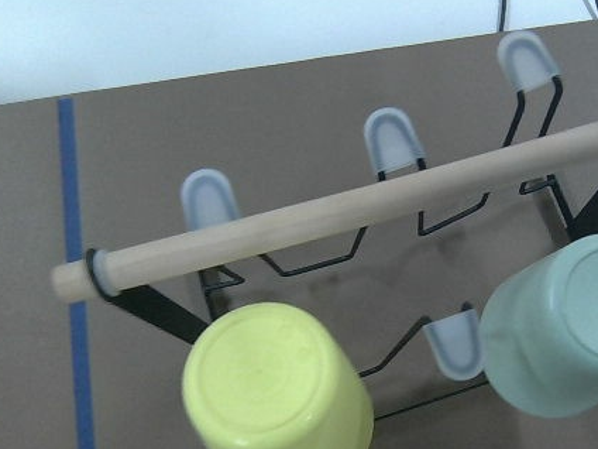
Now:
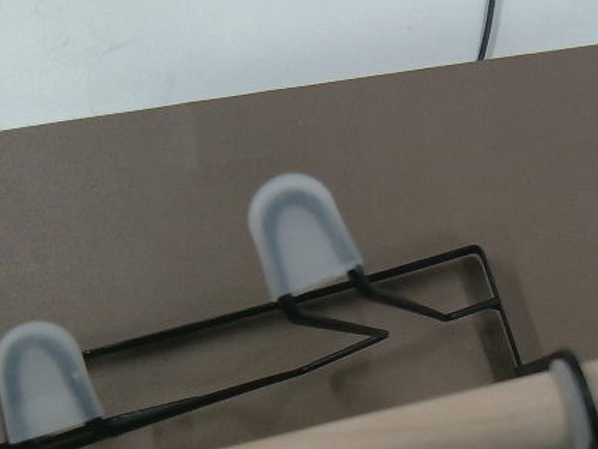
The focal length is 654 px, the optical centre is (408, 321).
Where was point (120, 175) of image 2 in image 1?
[271, 106]
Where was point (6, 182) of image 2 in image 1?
[180, 113]
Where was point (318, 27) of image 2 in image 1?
[372, 17]
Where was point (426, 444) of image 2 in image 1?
out of view
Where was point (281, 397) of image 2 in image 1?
[406, 254]
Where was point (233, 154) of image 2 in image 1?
[355, 90]
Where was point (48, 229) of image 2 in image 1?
[217, 146]
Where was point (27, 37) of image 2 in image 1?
[133, 23]
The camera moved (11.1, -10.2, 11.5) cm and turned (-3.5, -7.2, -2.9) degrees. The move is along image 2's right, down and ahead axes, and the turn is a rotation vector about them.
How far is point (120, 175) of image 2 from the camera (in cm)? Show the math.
Match in image 1: (271, 106)
Lens distortion: small
Without the rotation = (271, 106) rotated by (3.5, 7.2, 2.9) degrees = (365, 60)
Disparity in x = 365 - 120 = 245 px
Pixels from centre = 365 - 408 = -43 px
Depth = (focal length * move right - pixels from centre * move ahead) / disparity = (654 * 11.1 - (-43) * 11.5) / 245 = (7259.4 - (-494.5)) / 245 = 7753.9 / 245 = 31.6 cm
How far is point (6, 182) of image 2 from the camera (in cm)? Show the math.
Match in image 1: (180, 113)
Lens distortion: small
Without the rotation = (180, 113) rotated by (3.5, 7.2, 2.9) degrees = (276, 67)
Disparity in x = 276 - 6 = 270 px
Pixels from centre = 276 - 408 = -132 px
Depth = (focal length * move right - pixels from centre * move ahead) / disparity = (654 * 11.1 - (-132) * 11.5) / 270 = (7259.4 - (-1518)) / 270 = 8777.4 / 270 = 32.5 cm
